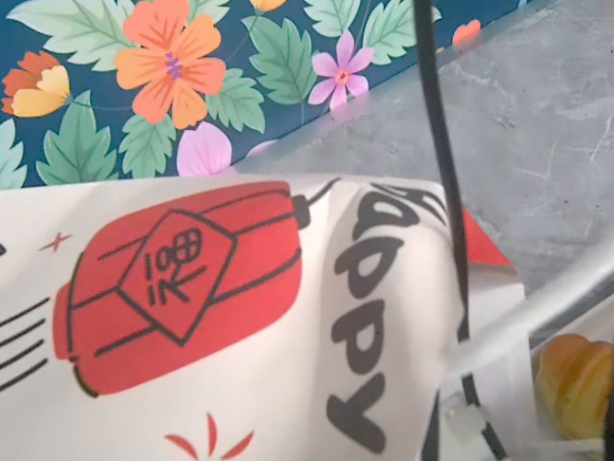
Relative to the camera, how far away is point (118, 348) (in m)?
0.161

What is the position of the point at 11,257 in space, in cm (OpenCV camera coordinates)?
(-8.8, 0.8, 20.2)

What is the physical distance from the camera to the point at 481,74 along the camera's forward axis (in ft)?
1.599

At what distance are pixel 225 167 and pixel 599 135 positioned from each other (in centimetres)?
27.0

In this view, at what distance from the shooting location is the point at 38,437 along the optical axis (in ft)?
0.507

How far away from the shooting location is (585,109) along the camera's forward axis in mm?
445

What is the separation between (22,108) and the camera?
389mm

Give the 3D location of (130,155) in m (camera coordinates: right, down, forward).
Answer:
(-0.115, -0.045, 0.438)

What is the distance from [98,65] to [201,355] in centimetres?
29.2

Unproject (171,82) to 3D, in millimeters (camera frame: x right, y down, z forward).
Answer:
(-86, -88, 428)

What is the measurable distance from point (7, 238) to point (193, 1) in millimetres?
243

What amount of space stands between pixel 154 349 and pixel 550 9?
490 mm

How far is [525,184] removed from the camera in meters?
0.407

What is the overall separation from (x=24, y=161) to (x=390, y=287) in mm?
331

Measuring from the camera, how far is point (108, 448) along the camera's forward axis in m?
0.144

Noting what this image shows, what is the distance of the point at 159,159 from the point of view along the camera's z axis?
45.2 cm

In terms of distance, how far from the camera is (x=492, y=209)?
0.396 meters

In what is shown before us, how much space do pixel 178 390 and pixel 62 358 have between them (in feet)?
0.128
